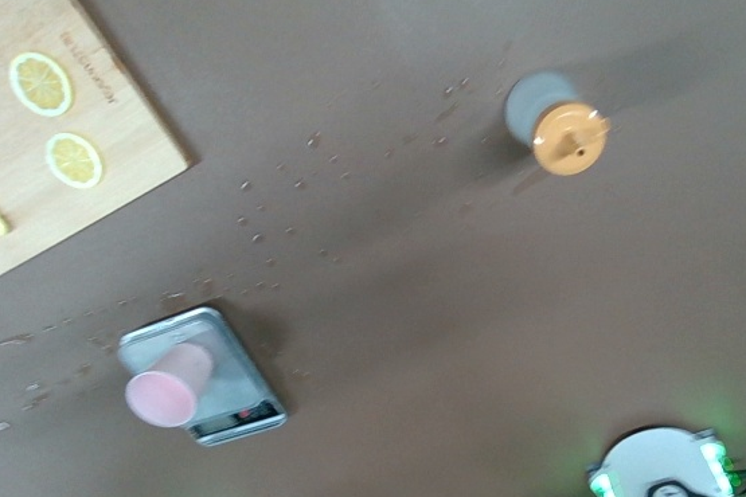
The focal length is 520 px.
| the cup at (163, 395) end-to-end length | 109 mm |
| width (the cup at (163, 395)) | 65 mm |
